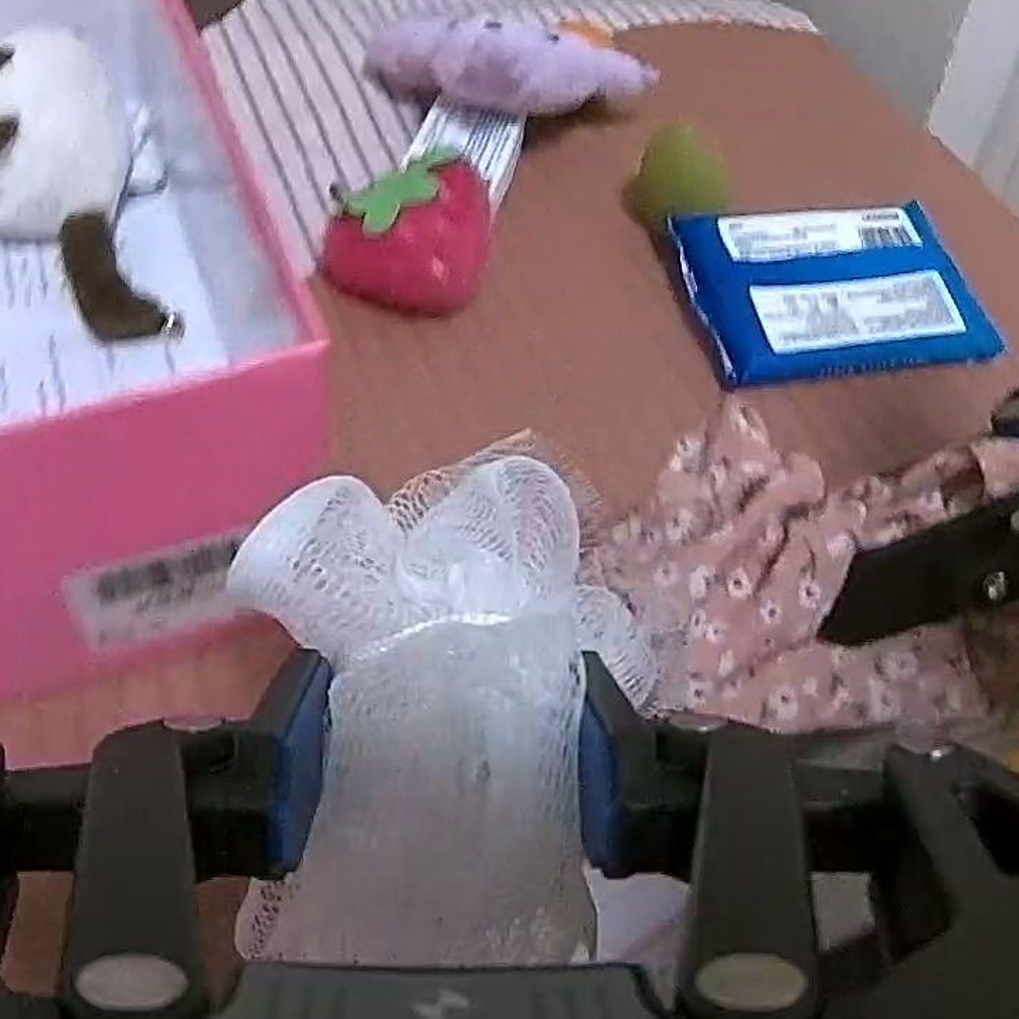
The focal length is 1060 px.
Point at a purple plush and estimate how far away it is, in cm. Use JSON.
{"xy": [489, 63], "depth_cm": 41.6}
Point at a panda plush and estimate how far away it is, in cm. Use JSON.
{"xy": [40, 126], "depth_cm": 36.4}
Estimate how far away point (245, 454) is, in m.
0.234
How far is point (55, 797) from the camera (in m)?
0.095
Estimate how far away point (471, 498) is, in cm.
16.8
